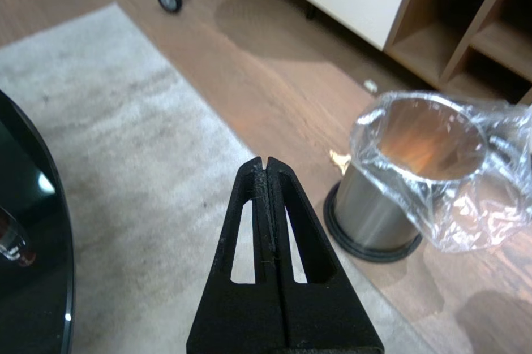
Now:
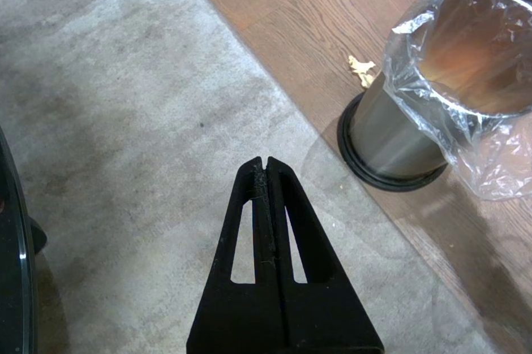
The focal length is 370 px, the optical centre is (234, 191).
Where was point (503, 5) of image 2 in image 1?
[437, 107]
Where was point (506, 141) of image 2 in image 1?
[453, 202]
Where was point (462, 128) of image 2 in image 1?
[416, 191]
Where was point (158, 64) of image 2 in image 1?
[169, 156]
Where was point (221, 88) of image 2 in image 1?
[222, 175]
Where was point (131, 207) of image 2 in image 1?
[139, 276]
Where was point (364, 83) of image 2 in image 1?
[343, 173]
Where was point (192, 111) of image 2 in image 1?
[196, 194]
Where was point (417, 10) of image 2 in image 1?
[372, 108]
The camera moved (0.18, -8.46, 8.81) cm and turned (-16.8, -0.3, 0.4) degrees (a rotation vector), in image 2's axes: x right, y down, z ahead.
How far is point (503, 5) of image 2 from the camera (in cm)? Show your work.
In image 1: (437, 107)
Lens distortion: small
Without the rotation = (437, 107) rotated by (16.8, 0.3, -0.4) degrees = (464, -21)
Disparity in x = 464 - 503 = -39 px
Pixels from centre = 464 - 234 = 230 px
Depth = (focal length × move right - pixels from centre × move ahead) / disparity = (370 × 0.18 - 230 × 8.81) / (-39) = (66.6 - 2026.3) / (-39) = -1959.7 / (-39) = 50.2 cm
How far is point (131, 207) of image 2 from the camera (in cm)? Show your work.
In image 1: (139, 276)
Lens distortion: small
Without the rotation = (139, 276) rotated by (16.8, 0.3, -0.4) degrees = (143, 167)
Disparity in y = 167 - 207 = -40 px
Pixels from centre = 167 - 191 = -24 px
Depth = (focal length × move down - pixels from centre × move ahead) / disparity = (370 × (-8.46) - (-24) × 8.81) / (-40) = (-3130.2 - (-211.44)) / (-40) = -2918.76 / (-40) = 73.0 cm
